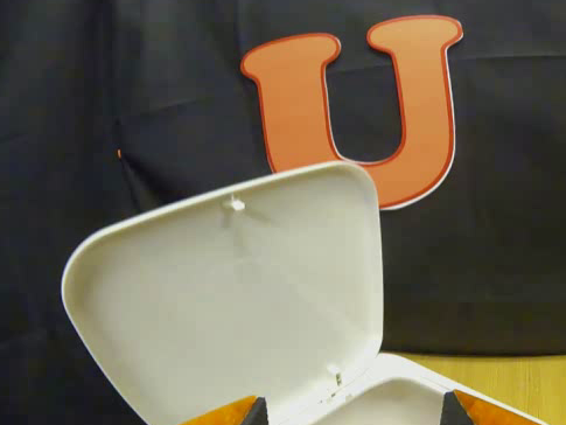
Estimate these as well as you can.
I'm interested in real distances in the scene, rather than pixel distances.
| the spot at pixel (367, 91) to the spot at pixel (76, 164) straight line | 53.1 centimetres. |
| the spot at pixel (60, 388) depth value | 56.8 centimetres. |
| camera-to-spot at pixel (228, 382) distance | 20.6 centimetres. |
